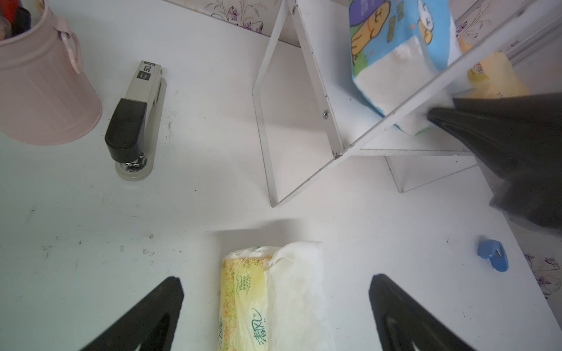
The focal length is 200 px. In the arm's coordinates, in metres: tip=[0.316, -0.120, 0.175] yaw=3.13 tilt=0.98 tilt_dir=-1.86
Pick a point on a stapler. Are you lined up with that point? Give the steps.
Stapler: pixel (131, 134)
Where the gripper would land, going straight down: (232, 280)
Offset right in the image ≈ -0.117 m
Offset up in the image ≈ 0.127 m
Image right, in the arm's axes = (cos(yaw), sin(yaw)) = (cos(3.13), sin(3.13)) = (-1.000, 0.012)
Image up, in the arm's axes = (-sin(yaw), cos(yaw)) = (-0.012, -1.000)
Move = offset right * image right + offset up * image up = -0.117 * (-1.000, 0.012) + 0.127 * (-0.012, -1.000) = (0.115, -0.128) m
New position = tip + move = (0.316, -0.120) + (0.115, -0.128) = (0.431, -0.248) m
Length of the move = sqrt(0.115^2 + (-0.128)^2) = 0.172 m
Lined up (within 0.02 m)? 0.172 >= 0.02, so no
